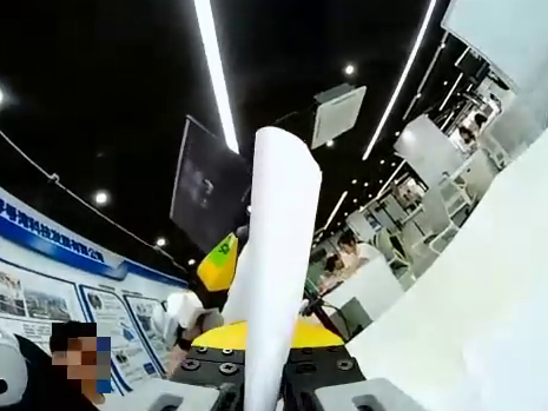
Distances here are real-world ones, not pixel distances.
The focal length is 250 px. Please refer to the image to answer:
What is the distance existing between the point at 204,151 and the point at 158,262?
3.90 m

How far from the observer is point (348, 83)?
3.22 metres

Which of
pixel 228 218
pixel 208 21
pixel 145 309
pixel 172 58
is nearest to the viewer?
pixel 228 218

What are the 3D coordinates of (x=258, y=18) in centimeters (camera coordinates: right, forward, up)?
(-12.9, 185.7, 177.2)

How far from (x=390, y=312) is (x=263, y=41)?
99.09 inches

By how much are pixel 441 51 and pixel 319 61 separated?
3.24m

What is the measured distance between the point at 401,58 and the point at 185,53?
3.42 m

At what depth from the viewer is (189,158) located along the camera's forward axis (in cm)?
87.3

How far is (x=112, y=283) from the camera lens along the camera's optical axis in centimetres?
234.6

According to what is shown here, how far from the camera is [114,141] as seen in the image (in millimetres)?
2067

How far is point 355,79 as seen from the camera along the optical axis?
127.18 inches

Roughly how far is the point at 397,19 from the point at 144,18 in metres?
3.26

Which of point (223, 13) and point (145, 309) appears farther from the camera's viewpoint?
point (145, 309)

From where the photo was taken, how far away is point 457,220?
2.55 metres

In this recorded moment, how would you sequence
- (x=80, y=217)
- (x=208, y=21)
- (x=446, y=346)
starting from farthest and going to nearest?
(x=80, y=217) → (x=208, y=21) → (x=446, y=346)

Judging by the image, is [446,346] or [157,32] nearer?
[446,346]

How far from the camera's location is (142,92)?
6.115 ft

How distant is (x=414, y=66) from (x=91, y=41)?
481.0cm

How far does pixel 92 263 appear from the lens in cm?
221.6

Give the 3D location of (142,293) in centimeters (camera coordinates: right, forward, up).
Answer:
(-176.1, 284.3, -118.0)

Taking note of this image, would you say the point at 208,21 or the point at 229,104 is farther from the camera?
the point at 229,104

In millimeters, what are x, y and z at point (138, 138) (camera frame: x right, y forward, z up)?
(-1387, 2224, 701)

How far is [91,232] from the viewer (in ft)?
8.45
